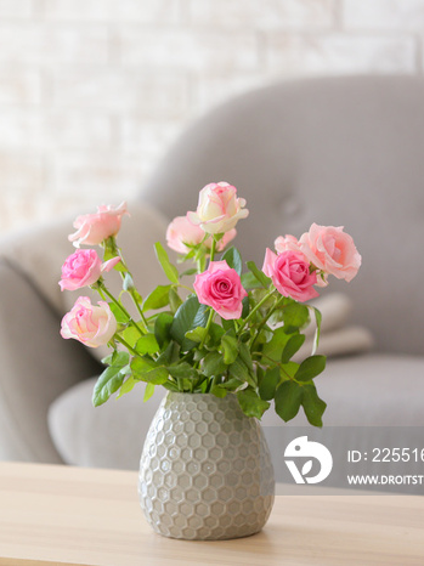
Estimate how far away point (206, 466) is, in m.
2.45
